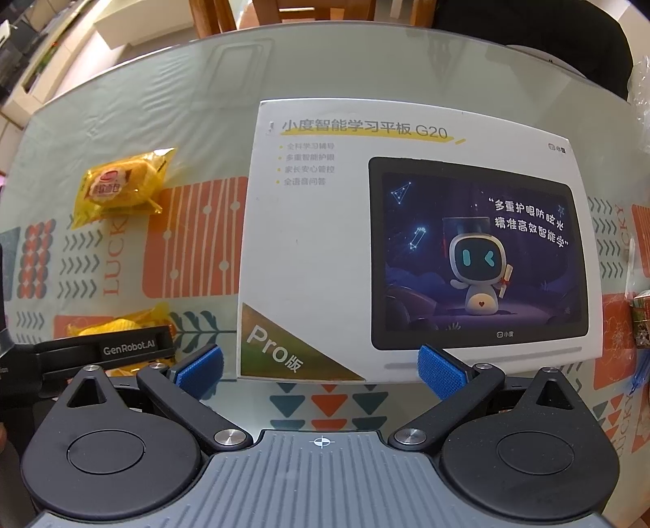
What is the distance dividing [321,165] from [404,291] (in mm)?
84

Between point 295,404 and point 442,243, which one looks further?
point 295,404

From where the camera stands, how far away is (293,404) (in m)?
0.214

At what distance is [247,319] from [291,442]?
0.337ft

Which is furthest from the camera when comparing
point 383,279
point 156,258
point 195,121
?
point 195,121

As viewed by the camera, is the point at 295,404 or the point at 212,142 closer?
the point at 295,404

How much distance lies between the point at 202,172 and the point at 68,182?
0.192 meters

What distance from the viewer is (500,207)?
16.0 centimetres

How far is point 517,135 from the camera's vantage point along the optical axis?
6.65 inches

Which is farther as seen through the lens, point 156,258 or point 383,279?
point 156,258

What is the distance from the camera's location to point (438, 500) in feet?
0.126

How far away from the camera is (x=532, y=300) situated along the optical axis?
5.91 inches

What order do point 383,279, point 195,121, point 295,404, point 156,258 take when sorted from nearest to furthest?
1. point 383,279
2. point 295,404
3. point 156,258
4. point 195,121

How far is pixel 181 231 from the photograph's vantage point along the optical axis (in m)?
0.237

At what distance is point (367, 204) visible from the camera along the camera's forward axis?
0.161 m

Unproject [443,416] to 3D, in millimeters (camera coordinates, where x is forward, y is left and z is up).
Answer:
(64, -29, -33)

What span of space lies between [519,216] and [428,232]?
0.220ft

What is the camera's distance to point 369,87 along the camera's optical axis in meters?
0.257

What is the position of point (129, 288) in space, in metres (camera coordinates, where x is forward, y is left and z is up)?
(0.231, 0.169, -0.009)

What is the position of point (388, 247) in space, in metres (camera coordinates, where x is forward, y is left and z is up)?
(0.157, -0.036, 0.016)

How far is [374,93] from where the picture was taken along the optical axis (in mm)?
256

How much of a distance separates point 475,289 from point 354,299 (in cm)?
6.8

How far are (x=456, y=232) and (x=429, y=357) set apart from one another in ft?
0.256
